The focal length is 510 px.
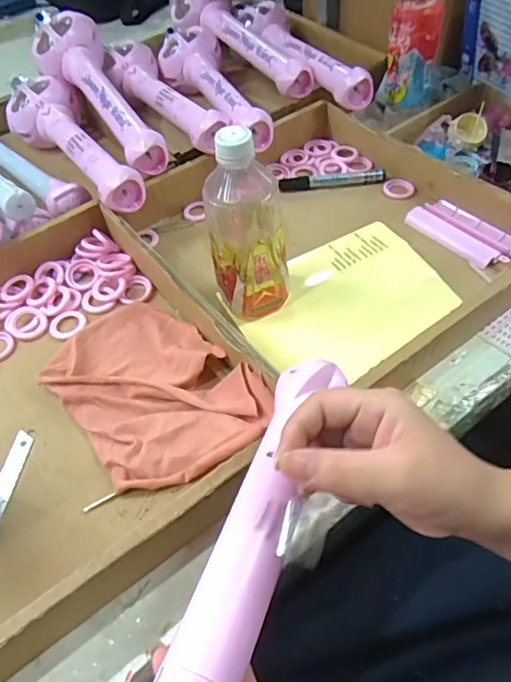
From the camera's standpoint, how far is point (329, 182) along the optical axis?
654 millimetres

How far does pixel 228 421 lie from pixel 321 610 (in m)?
0.190

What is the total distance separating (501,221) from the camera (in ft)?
1.875

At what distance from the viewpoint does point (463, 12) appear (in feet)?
2.200

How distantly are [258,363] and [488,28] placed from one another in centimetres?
55.1

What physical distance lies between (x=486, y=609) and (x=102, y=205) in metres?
0.528

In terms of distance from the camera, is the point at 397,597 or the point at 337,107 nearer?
the point at 397,597

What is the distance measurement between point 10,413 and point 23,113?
17.63 inches

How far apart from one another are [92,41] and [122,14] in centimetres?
39.8

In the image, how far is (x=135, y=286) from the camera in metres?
0.560

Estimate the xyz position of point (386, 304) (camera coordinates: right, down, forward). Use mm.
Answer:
(134, -37, 522)

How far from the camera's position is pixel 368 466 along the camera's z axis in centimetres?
24.9

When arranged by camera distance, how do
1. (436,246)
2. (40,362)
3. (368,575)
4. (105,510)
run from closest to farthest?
1. (105,510)
2. (368,575)
3. (40,362)
4. (436,246)

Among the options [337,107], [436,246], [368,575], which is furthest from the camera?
[337,107]

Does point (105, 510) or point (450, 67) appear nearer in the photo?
point (105, 510)

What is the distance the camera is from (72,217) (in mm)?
573

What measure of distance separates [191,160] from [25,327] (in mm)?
281

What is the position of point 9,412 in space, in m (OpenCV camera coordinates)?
(-0.228, 0.066, 0.475)

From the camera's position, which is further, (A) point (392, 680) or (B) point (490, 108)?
(B) point (490, 108)

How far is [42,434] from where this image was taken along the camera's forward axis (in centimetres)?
45.6

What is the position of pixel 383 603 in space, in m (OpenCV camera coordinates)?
(0.110, 0.225, 0.440)

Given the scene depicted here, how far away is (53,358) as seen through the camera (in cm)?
49.5

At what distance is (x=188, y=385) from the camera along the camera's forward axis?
46.9 cm
